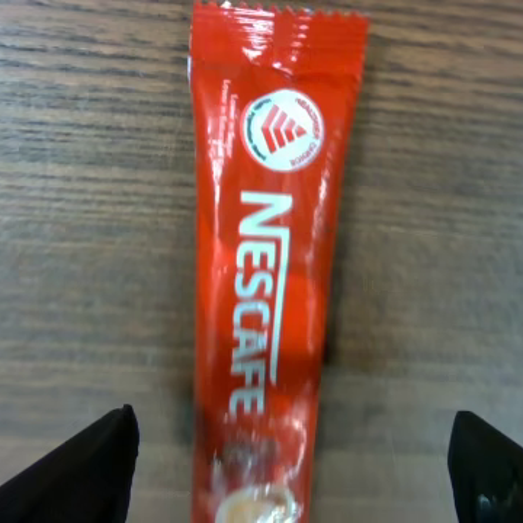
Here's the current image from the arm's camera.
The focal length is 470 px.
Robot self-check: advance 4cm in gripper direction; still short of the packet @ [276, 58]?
no

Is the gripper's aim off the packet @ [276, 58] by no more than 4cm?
no

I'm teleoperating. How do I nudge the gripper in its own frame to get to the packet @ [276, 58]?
0.3cm to the left, 6.9cm up, 2.2cm forward

